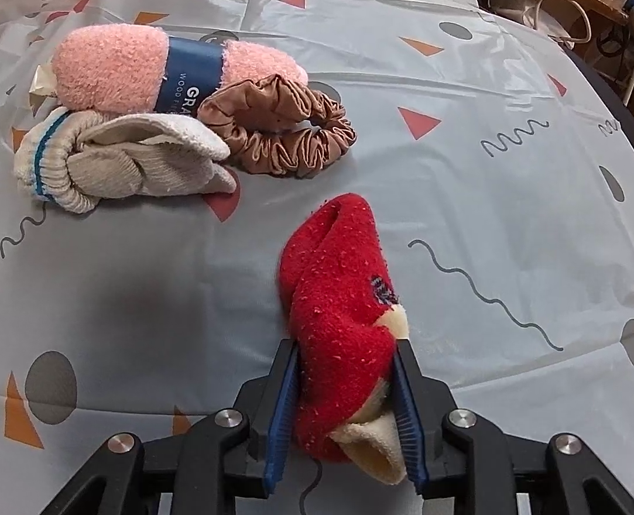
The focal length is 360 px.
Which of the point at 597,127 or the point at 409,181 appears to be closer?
the point at 409,181

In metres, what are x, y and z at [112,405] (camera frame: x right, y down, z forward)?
(-0.081, 0.057, 0.115)

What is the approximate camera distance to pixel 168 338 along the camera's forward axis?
0.429 ft

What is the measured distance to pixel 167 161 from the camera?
0.415 ft

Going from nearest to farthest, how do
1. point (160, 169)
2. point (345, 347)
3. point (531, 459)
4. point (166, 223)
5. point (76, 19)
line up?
point (531, 459)
point (345, 347)
point (160, 169)
point (166, 223)
point (76, 19)

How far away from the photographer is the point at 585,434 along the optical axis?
0.118m

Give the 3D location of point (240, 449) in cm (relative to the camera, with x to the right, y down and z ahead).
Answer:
(-1.8, 4.3, 7.2)

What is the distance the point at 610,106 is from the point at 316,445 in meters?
0.393

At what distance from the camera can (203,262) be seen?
14.7 centimetres

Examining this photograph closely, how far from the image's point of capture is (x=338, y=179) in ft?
0.561

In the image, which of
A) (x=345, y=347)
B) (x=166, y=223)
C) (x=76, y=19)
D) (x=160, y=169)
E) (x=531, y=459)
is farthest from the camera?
(x=76, y=19)

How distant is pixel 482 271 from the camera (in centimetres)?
15.5

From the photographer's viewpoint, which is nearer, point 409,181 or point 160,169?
point 160,169

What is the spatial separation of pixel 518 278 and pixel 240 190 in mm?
140

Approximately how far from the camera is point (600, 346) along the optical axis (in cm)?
13.9

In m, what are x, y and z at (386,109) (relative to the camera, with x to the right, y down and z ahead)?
(0.040, -0.088, 0.198)

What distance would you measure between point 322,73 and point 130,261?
0.525ft

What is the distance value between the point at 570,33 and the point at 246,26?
925 mm

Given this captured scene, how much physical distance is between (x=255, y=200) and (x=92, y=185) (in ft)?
0.250

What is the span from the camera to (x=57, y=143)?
0.120m

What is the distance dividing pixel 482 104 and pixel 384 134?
0.087 meters

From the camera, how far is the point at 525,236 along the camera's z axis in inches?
6.54

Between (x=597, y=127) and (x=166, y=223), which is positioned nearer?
(x=166, y=223)
